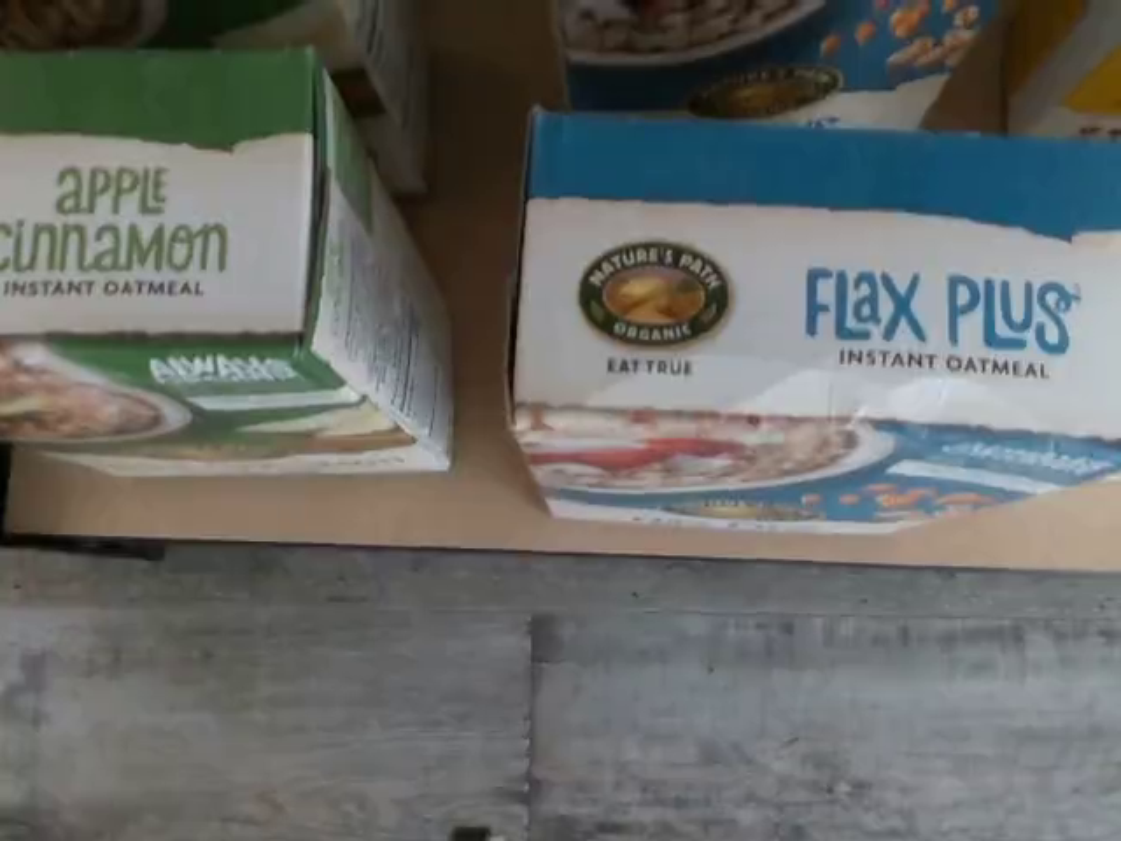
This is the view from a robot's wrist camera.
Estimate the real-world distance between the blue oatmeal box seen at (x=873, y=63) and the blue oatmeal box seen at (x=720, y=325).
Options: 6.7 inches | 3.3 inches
6.7 inches
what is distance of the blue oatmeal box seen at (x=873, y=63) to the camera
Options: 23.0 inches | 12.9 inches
12.9 inches
